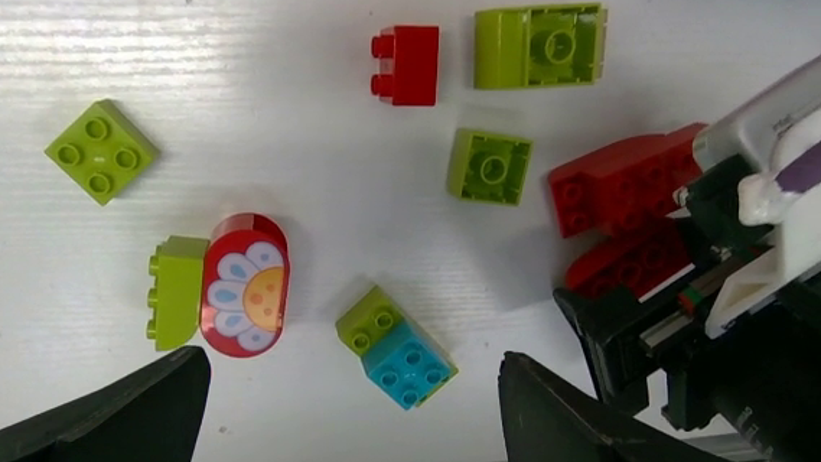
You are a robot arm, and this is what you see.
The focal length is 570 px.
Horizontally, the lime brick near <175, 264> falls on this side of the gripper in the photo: left
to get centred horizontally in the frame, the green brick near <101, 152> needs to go right.
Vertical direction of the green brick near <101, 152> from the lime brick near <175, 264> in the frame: up
